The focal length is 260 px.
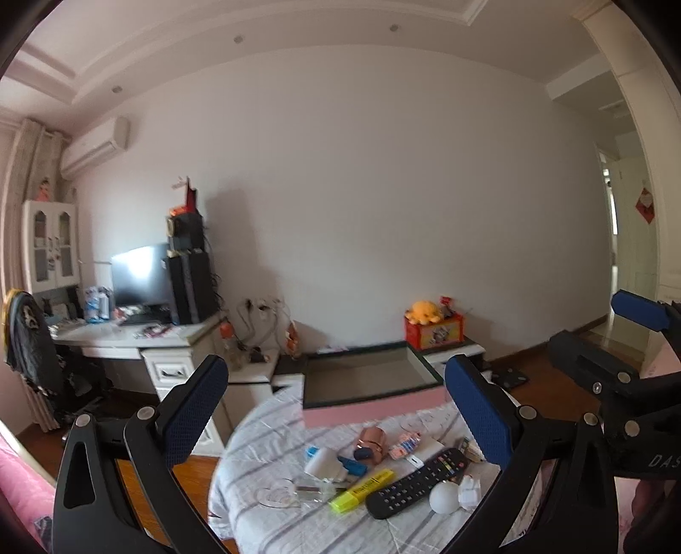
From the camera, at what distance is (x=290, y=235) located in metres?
1.53

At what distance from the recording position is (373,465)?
0.33m

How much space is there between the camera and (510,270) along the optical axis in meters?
1.64

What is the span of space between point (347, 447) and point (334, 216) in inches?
52.31

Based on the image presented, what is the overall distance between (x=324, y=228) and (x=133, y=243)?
1.39m

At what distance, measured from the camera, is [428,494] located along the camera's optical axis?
238 mm

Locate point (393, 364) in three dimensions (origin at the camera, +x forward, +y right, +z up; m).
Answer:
(0.665, 0.158, -0.224)

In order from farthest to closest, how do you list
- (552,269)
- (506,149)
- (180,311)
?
(552,269)
(506,149)
(180,311)

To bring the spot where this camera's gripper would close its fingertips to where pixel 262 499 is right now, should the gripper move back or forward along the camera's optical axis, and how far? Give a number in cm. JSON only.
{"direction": "forward", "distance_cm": 13.5}

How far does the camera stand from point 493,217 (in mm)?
1591

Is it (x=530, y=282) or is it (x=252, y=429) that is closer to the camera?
(x=252, y=429)

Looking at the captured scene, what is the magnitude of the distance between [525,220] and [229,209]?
2.14m

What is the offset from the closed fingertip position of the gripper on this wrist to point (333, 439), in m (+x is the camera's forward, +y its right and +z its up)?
(0.277, 0.000, -0.247)

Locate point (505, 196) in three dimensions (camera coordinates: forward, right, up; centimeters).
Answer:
(158.2, 127.2, 62.6)

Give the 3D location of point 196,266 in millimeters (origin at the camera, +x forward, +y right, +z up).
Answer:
(1246, -728, 77)

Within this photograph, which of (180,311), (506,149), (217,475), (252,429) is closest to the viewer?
(217,475)

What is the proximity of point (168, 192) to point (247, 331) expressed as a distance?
1.09 m

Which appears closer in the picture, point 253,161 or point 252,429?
point 252,429

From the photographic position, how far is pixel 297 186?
1.50m

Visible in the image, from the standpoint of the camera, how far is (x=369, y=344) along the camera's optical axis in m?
1.62

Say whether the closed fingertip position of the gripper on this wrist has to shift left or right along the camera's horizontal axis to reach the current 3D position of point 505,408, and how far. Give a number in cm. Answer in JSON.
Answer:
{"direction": "right", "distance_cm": 5.6}

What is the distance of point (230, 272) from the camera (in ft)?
5.00

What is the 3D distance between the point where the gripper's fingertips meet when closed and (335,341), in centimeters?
151.3

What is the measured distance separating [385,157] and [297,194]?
60.5 cm

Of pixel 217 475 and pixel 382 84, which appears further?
pixel 382 84

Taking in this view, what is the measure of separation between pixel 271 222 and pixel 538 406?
80.06 inches

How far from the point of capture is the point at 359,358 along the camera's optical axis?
2.216 feet
